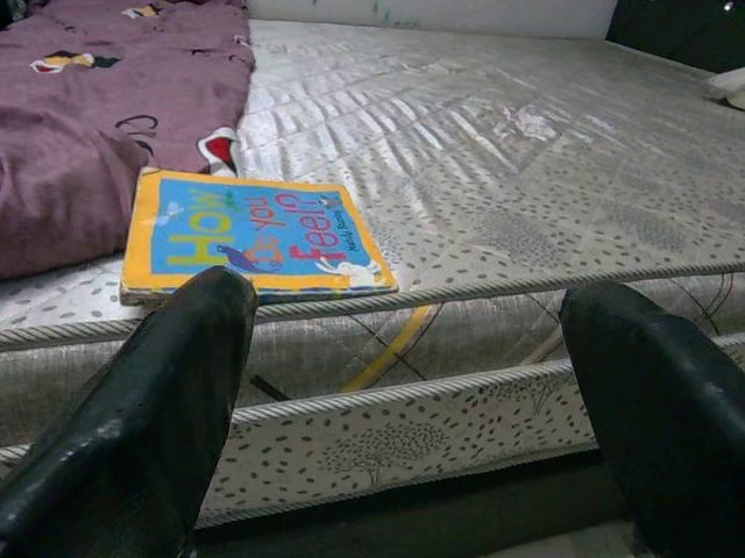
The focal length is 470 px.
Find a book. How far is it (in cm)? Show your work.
Pixel: (250, 241)
Opposite edges: (128, 236), (369, 232)
Apparent size = sqrt((369 - 128)^2 + (236 - 232)^2) = 241 px
True size ≈ 19.4 cm
Distance = focal length * true size / apparent size = 470 * 19.4 / 241 = 37.8 cm
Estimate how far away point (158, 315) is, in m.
0.075
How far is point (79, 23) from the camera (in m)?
0.968
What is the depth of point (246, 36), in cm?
106.7
